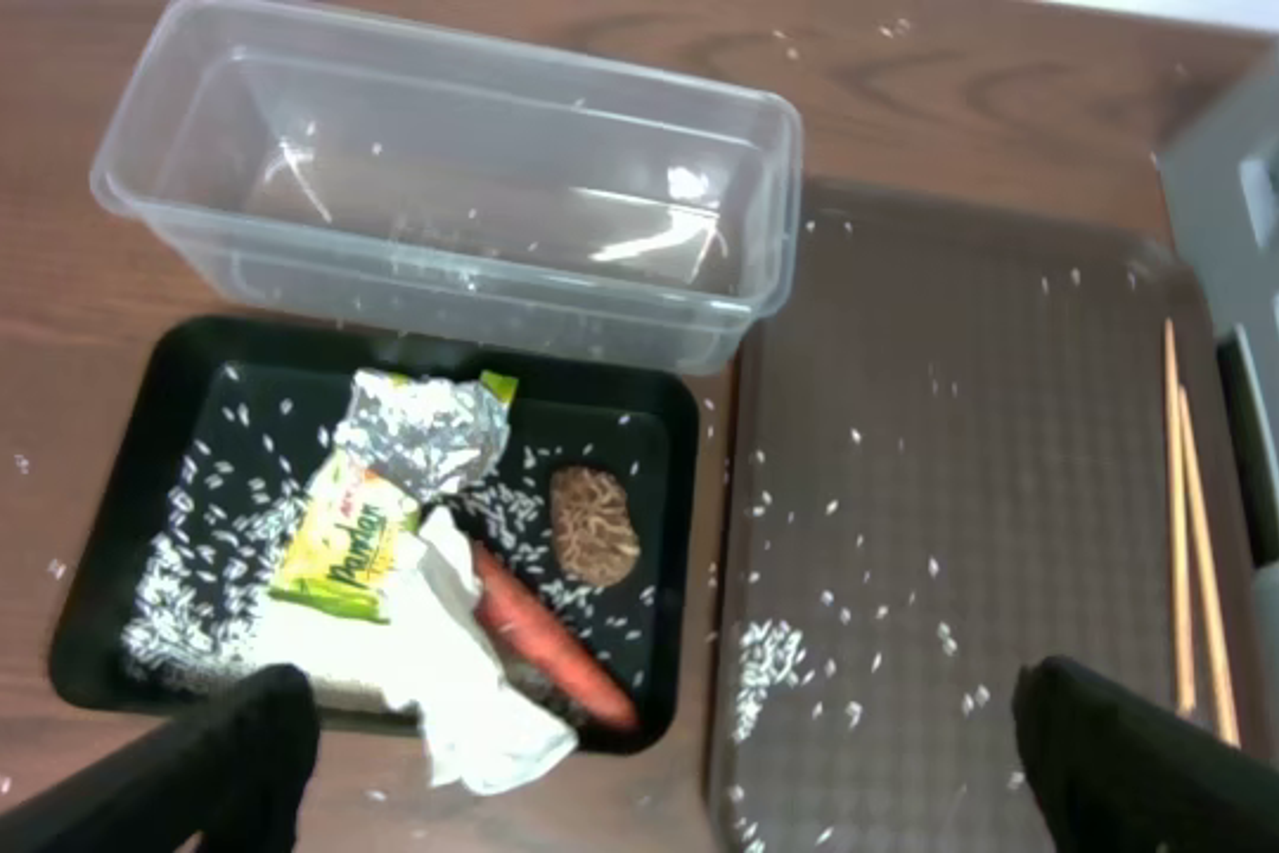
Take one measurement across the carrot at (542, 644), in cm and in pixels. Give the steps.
True size: about 9.6 cm
Endpoints: (484, 586), (628, 730)
Apparent size = sqrt((628 - 484)^2 + (730 - 586)^2) = 204 px
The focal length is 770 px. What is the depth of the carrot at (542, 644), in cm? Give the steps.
Distance from the camera = focal length * true size / apparent size = 770 * 9.6 / 204 = 36.2 cm
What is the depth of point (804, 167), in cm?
50.9
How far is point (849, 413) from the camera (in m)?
0.447
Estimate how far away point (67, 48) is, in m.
0.475
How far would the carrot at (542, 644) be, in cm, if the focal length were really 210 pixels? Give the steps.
Distance from the camera = focal length * true size / apparent size = 210 * 9.6 / 204 = 9.9 cm
